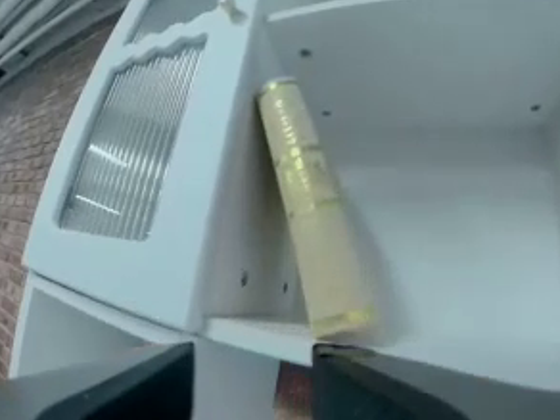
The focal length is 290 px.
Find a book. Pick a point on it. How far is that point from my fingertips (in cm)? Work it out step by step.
Where the fingertips would meet: at (227, 341), depth ≈ 10.7 cm
Book: at (313, 208), depth ≈ 20.7 cm
Forward = object depth - fingertip depth = 20.7 - 10.7 = 10.0 cm
Right of the fingertips ≈ 5.7 cm
Down from the fingertips ≈ -5.1 cm
Straight-line distance = √(forward² + right² + down²) = √(10.0² + 5.7² + (-5.1)²) = 12.6 cm
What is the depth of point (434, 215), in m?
0.37
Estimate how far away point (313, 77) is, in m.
0.36
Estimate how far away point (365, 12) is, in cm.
25.6
